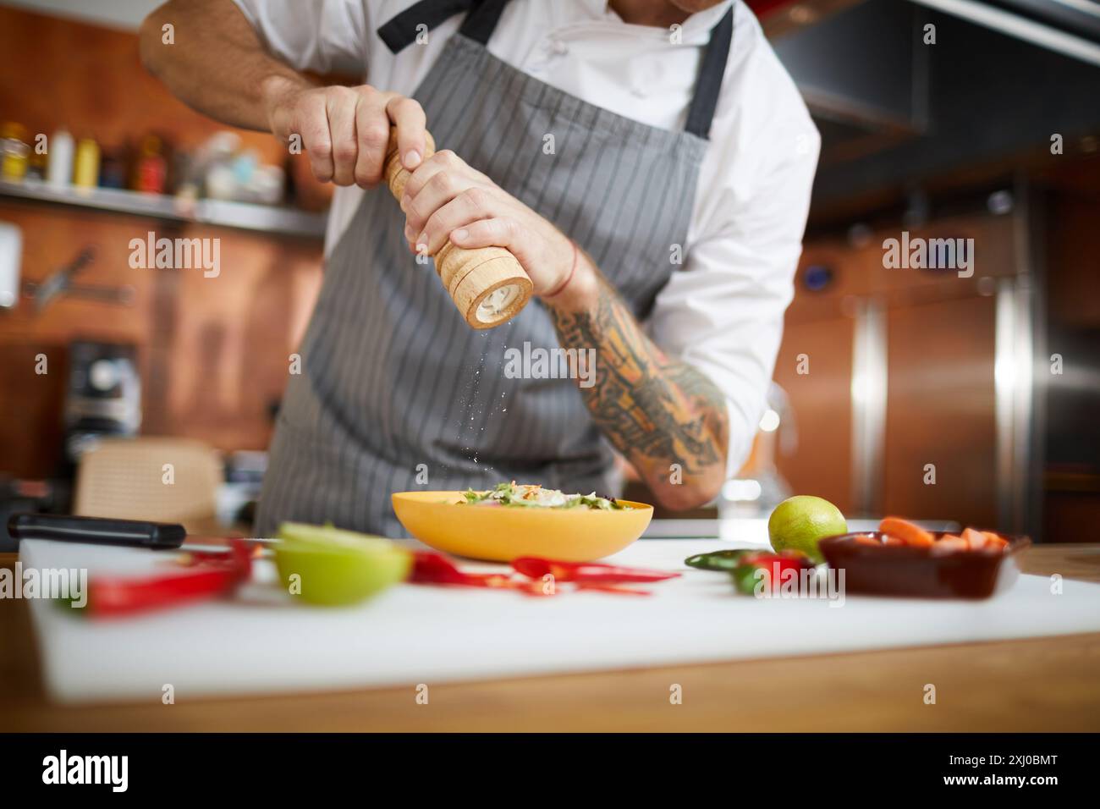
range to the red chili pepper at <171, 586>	69 cm
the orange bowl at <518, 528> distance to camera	90 cm
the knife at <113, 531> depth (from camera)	92 cm
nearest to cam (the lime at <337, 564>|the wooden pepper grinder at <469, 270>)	The lime
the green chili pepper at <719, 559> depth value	95 cm
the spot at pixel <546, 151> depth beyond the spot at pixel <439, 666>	59 cm
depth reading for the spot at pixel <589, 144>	127 cm
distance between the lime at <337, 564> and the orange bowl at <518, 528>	20 cm
